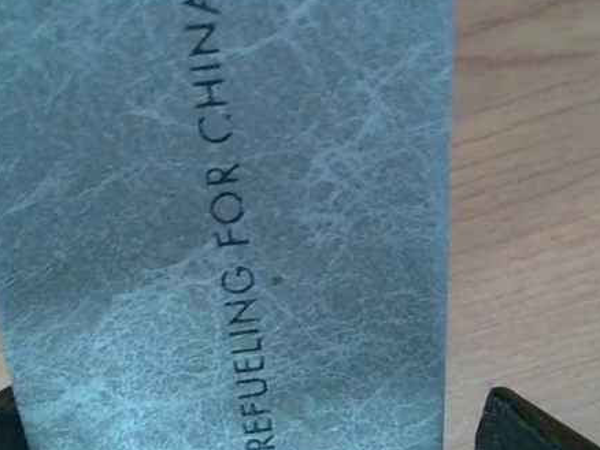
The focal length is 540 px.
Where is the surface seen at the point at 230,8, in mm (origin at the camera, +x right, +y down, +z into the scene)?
(-8, -26, 63)

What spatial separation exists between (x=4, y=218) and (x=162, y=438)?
0.040m

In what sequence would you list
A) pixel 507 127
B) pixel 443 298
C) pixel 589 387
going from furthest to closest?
pixel 589 387 > pixel 507 127 > pixel 443 298

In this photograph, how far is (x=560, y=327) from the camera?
0.423 feet

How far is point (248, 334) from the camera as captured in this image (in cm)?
7.6

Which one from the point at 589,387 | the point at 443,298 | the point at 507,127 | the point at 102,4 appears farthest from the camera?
the point at 589,387

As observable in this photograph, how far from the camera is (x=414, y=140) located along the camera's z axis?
0.072m

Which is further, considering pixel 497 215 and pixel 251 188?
pixel 497 215

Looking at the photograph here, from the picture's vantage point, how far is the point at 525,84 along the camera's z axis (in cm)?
10.9

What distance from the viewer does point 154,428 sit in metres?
0.078

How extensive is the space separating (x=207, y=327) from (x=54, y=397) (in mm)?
25

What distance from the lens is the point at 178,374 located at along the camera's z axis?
0.250ft

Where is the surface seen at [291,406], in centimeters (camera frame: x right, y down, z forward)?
(-0.1, 2.8, 8.1)

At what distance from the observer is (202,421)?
7.9 centimetres

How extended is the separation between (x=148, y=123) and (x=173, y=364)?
34 millimetres

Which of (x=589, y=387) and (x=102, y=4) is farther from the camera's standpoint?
(x=589, y=387)

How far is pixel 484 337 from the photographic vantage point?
0.414 ft

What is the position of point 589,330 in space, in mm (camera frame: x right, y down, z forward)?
(67, 25, 130)

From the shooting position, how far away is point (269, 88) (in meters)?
0.066

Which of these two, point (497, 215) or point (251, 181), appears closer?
point (251, 181)

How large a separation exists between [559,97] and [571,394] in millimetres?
73
